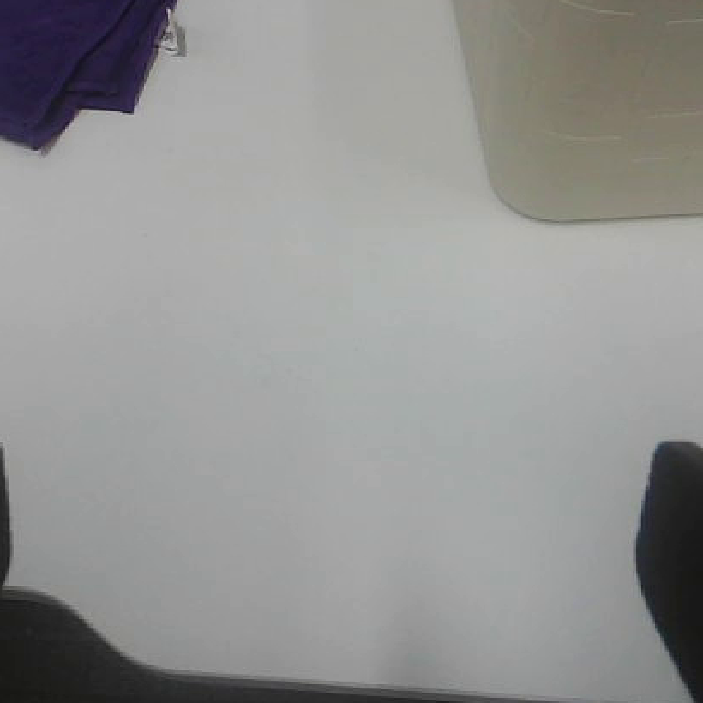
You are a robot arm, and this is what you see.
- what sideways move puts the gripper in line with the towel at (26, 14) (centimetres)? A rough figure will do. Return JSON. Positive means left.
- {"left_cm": 16}
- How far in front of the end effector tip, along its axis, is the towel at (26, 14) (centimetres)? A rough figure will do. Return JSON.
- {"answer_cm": 40}
